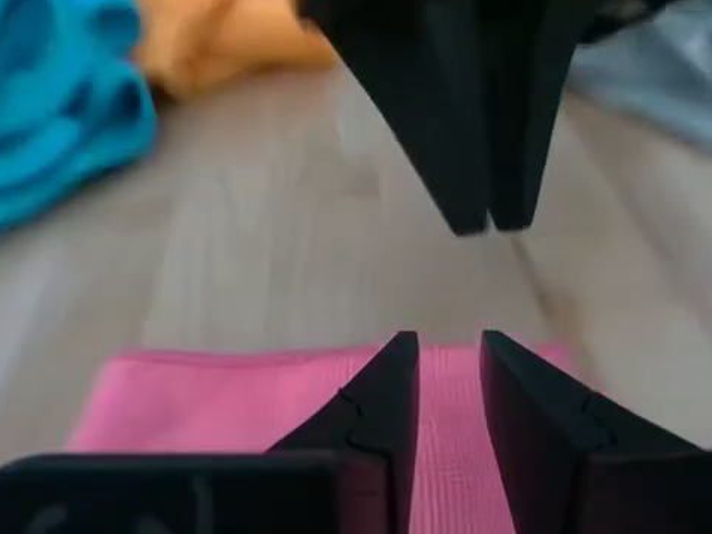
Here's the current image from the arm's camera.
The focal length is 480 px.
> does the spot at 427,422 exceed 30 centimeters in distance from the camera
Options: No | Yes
No
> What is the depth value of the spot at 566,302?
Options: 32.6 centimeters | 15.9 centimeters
15.9 centimeters
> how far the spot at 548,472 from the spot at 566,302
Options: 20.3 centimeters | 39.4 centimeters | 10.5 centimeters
10.5 centimeters
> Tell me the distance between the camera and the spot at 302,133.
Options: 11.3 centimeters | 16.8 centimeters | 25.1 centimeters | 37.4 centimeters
25.1 centimeters
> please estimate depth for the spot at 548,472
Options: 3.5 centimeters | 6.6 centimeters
6.6 centimeters
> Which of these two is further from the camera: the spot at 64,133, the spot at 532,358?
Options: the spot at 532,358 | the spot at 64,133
the spot at 64,133
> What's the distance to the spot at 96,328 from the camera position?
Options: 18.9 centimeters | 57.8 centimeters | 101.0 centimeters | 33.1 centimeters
18.9 centimeters
